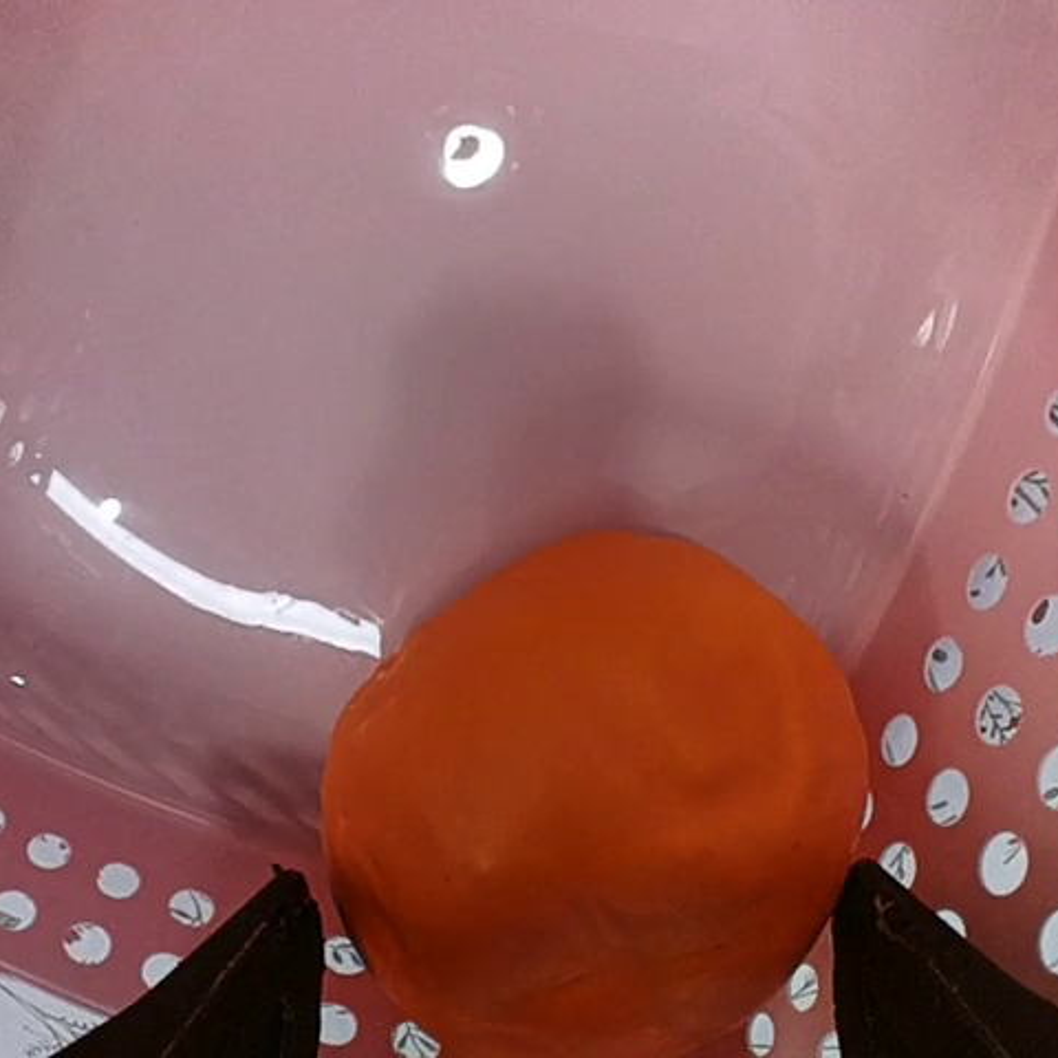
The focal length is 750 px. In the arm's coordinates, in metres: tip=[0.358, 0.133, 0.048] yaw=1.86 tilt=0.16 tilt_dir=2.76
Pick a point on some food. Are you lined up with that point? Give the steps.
Food: pixel (598, 776)
Going straight down, the gripper lands at: (575, 908)
Error right in the picture ≈ 0.004 m
Error up in the picture ≈ 0.026 m
Picture right, in the arm's axes = (cos(yaw), sin(yaw)) = (cos(1.86), sin(1.86)) = (-0.285, 0.958)
Picture up, in the arm's axes = (-sin(yaw), cos(yaw)) = (-0.958, -0.285)
Move = error right · picture right + error up · picture up = 0.004 · (-0.285, 0.958) + 0.026 · (-0.958, -0.285) = (-0.026, -0.004) m
Target = tip + move = (0.358, 0.133) + (-0.026, -0.004) = (0.332, 0.129) m
Length of the move = √((-0.026)² + (-0.004)²) = 0.026 m
Lined up (within 0.02 m)? 0.026 ≥ 0.02, so no
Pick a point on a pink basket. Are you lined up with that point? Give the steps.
Pink basket: pixel (276, 314)
Going straight down, the gripper lands at: (575, 908)
Error right in the picture ≈ -0.038 m
Error up in the picture ≈ 0.077 m
Picture right, in the arm's axes = (cos(yaw), sin(yaw)) = (cos(1.86), sin(1.86)) = (-0.285, 0.958)
Picture up, in the arm's axes = (-sin(yaw), cos(yaw)) = (-0.958, -0.285)
Move = error right · picture right + error up · picture up = -0.038 · (-0.285, 0.958) + 0.077 · (-0.958, -0.285) = (-0.063, -0.058) m
Target = tip + move = (0.358, 0.133) + (-0.063, -0.058) = (0.295, 0.075) m
Length of the move = √((-0.063)² + (-0.058)²) = 0.086 m
Lined up (within 0.02 m)? 0.086 ≥ 0.02, so no
